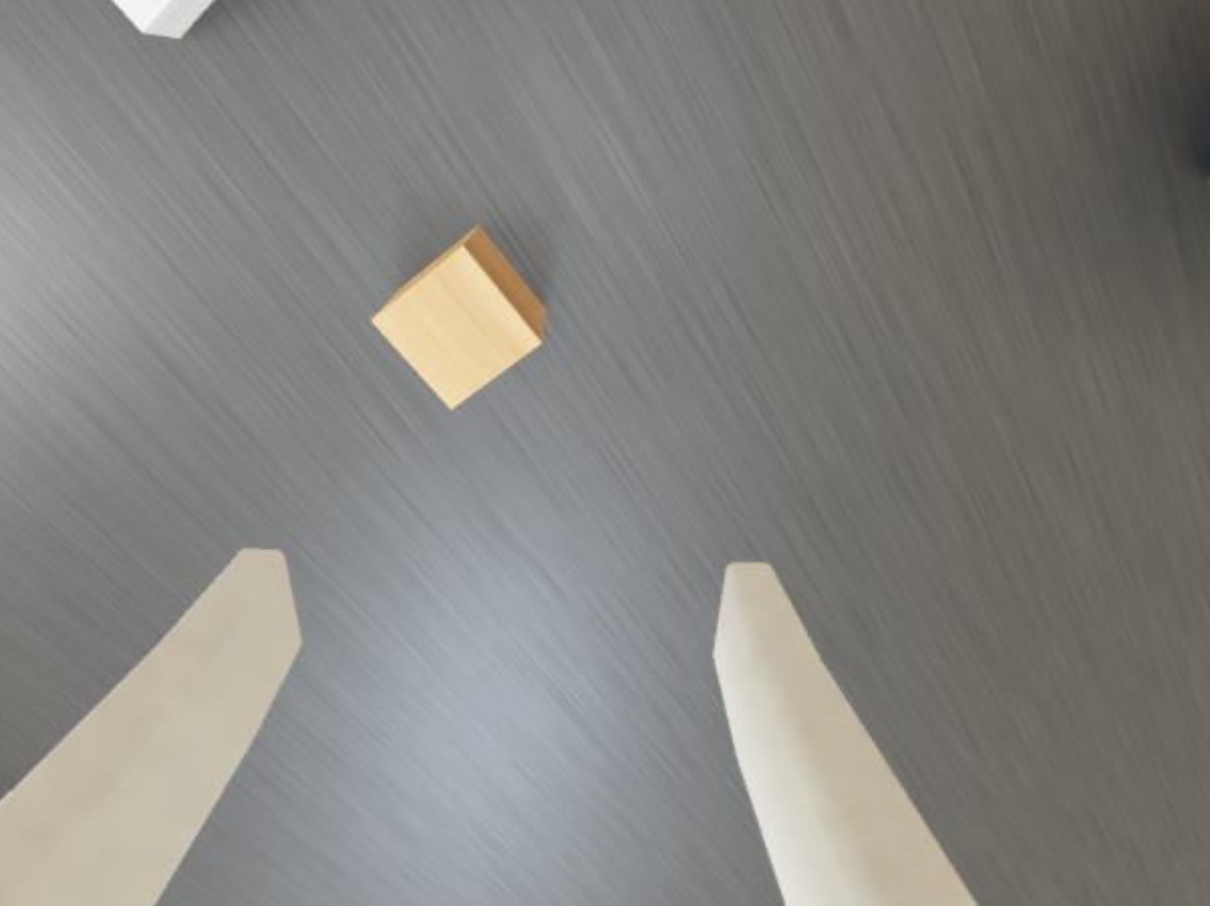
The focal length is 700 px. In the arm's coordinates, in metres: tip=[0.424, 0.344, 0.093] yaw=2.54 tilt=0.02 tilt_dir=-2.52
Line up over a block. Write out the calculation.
Block: at (464, 319)
Where the gripper would land: (545, 319)
Offset right in the image ≈ -0.023 m
Offset up in the image ≈ 0.011 m
Image right, in the arm's axes = (cos(yaw), sin(yaw)) = (cos(2.54), sin(2.54)) = (-0.824, 0.566)
Image up, in the arm's axes = (-sin(yaw), cos(yaw)) = (-0.566, -0.824)
Move = offset right × image right + offset up × image up = -0.023 × (-0.824, 0.566) + 0.011 × (-0.566, -0.824) = (0.013, -0.022) m
Goal = tip + move = (0.424, 0.344) + (0.013, -0.022) = (0.437, 0.322) m
Distance to move = √(0.013² + (-0.022)²) = 0.026 m
Lined up to begin with (within 0.02 m)? 0.026 ≥ 0.02, so no
